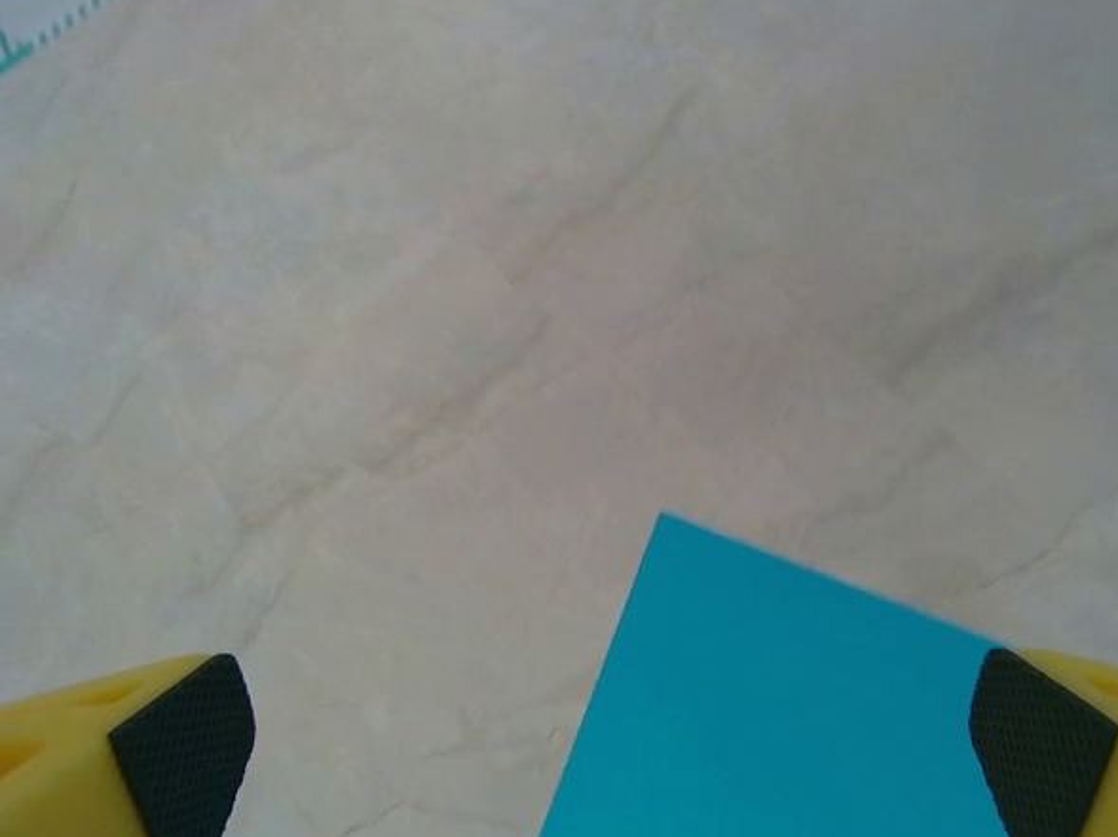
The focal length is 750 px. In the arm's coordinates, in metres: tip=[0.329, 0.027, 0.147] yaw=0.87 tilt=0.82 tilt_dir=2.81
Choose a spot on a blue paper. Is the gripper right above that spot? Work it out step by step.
Blue paper: pixel (779, 710)
Spot straight below the gripper: (783, 656)
Error right in the picture ≈ -0.002 m
Error up in the picture ≈ -0.015 m
Picture right, in the arm's axes = (cos(yaw), sin(yaw)) = (cos(0.87), sin(0.87)) = (0.645, 0.764)
Picture up, in the arm's axes = (-sin(yaw), cos(yaw)) = (-0.764, 0.645)
Move = error right × picture right + error up × picture up = -0.002 × (0.645, 0.764) + (-0.015) × (-0.764, 0.645) = (0.010, -0.011) m
Target = tip + move = (0.329, 0.027) + (0.010, -0.011) = (0.339, 0.016) m
Distance to move = √(0.010² + (-0.011)²) = 0.015 m
Lined up (within 0.02 m)? 0.015 < 0.02, so yes
